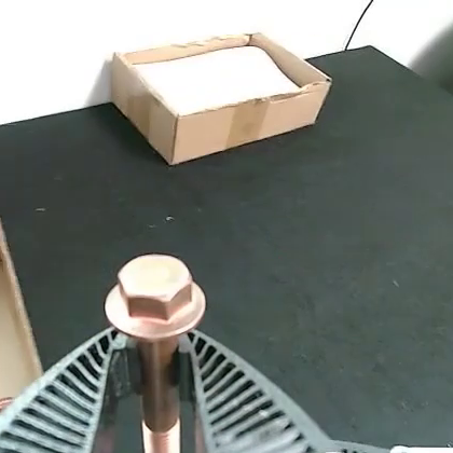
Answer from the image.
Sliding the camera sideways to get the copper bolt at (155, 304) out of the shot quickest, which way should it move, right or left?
right
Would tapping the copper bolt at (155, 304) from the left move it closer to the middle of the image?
yes
